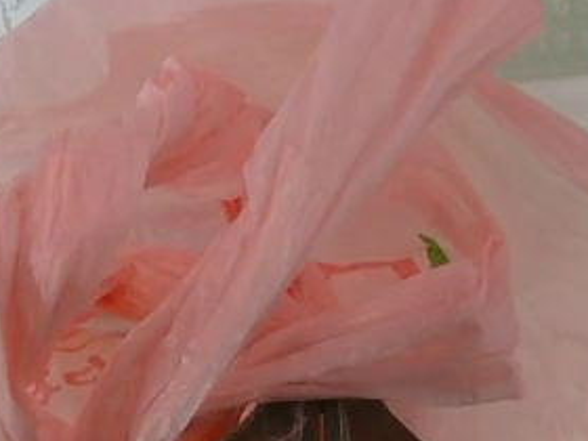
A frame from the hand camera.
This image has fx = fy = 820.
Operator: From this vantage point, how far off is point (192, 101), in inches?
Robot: 4.8
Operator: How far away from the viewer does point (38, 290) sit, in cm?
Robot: 11.7
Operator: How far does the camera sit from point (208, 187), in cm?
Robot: 12.3
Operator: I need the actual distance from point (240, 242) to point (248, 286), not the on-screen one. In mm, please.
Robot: 6
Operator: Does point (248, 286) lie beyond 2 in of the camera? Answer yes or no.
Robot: Yes
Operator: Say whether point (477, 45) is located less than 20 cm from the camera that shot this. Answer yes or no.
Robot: Yes
